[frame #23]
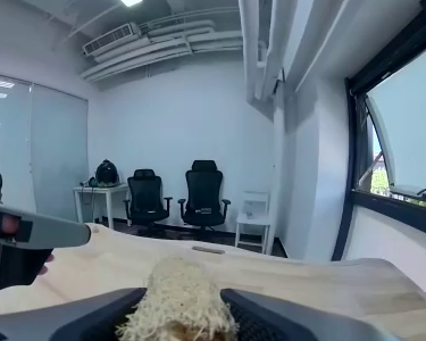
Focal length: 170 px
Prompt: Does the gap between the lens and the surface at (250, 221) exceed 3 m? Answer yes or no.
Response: No.

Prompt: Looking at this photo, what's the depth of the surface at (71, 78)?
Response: 2.25 m.

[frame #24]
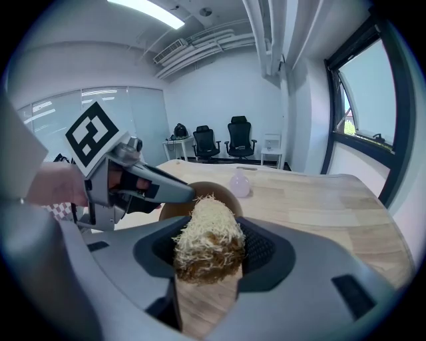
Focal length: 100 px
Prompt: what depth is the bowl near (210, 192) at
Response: 0.16 m.

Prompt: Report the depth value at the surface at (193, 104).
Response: 2.46 m.

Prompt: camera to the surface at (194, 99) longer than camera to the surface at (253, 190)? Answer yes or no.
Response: Yes.

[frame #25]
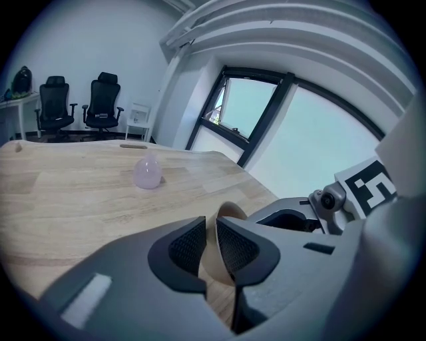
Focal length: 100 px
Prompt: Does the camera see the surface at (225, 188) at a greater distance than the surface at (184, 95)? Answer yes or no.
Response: No.

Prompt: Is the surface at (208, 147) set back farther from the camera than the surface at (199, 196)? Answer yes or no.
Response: Yes.

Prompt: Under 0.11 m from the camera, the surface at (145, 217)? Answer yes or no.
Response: No.

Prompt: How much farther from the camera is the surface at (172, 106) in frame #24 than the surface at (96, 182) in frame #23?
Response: 0.43 m.

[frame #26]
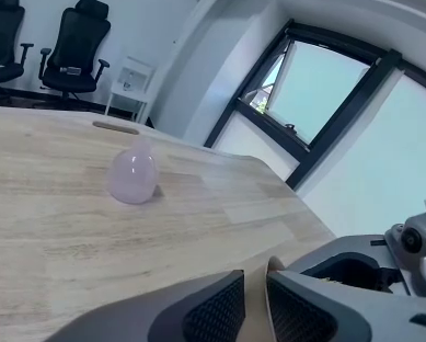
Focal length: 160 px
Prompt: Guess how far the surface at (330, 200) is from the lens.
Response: 0.84 m.

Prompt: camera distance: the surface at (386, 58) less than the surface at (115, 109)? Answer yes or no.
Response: Yes.

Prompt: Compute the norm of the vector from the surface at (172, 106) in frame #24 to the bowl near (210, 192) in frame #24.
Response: 3.42 m.

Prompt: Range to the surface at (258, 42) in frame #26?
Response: 1.21 m.

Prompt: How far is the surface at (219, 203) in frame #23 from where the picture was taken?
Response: 2.38 m.

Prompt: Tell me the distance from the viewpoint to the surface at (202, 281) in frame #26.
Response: 0.09 m.

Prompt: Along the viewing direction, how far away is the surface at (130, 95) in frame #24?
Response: 1.73 m.

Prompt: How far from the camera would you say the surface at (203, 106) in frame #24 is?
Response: 2.38 m.

